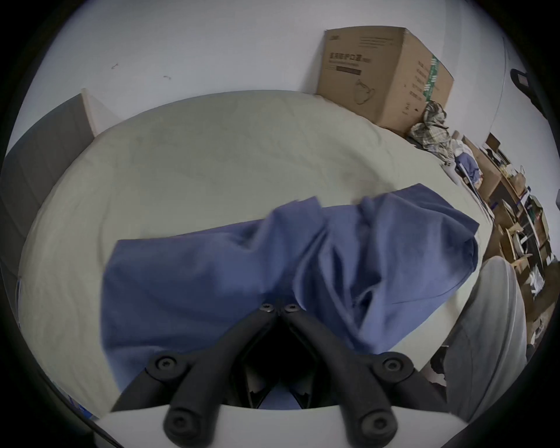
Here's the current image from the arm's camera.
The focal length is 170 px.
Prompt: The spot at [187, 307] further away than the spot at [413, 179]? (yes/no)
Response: no

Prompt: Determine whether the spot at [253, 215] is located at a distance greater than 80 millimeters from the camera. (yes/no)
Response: yes

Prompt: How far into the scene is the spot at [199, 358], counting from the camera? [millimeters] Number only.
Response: 46

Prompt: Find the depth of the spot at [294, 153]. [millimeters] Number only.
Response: 267

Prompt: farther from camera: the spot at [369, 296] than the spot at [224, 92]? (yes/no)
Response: no

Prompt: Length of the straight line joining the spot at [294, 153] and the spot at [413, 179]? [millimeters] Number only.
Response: 279

